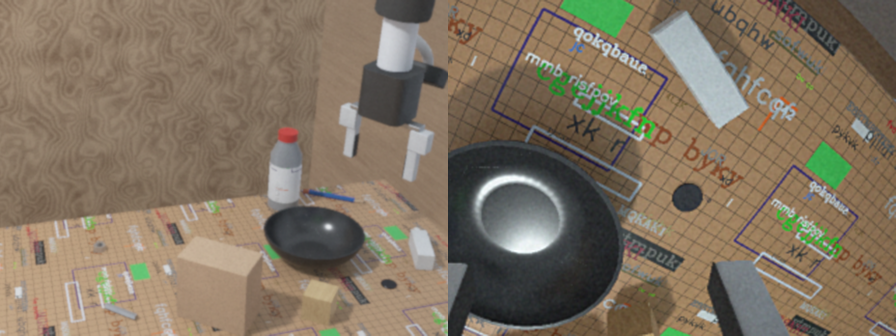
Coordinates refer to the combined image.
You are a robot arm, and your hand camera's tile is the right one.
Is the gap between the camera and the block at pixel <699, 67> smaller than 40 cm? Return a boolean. True
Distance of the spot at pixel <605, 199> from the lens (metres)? Roughly 0.220 m from the viewpoint.
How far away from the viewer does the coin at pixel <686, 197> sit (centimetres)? The coin at pixel <686, 197> sits about 27.3 cm away.
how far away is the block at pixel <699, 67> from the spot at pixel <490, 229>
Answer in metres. About 0.178 m.
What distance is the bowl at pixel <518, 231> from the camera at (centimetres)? Depth: 26.0 cm.
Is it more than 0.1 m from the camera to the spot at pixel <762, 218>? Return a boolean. True
